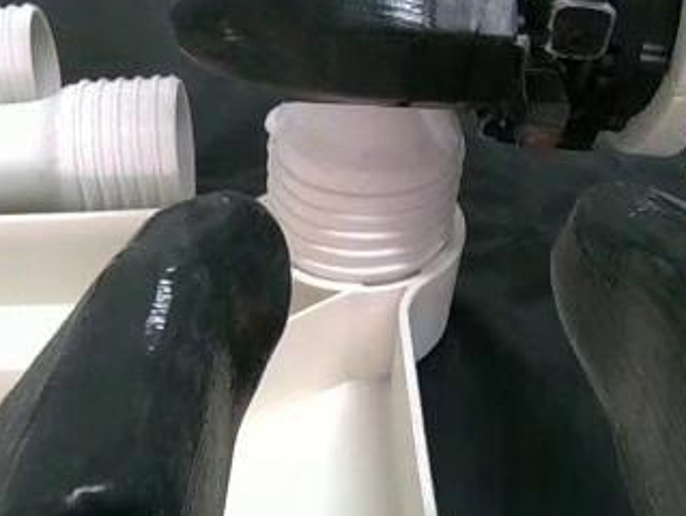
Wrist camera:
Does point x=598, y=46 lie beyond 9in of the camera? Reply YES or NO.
NO
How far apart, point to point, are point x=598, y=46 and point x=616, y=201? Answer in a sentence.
The estimated distance from point x=616, y=201 to point x=598, y=46 is 3.9in.
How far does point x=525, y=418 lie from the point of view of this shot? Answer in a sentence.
Along the camera's viewing axis, point x=525, y=418 is 9.0in out.
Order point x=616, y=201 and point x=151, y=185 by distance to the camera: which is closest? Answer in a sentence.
Looking at point x=616, y=201 and point x=151, y=185, the camera sits closer to point x=616, y=201.
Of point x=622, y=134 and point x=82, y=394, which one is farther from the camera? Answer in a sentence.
From the camera's viewpoint, the farther of point x=82, y=394 and point x=622, y=134 is point x=622, y=134.
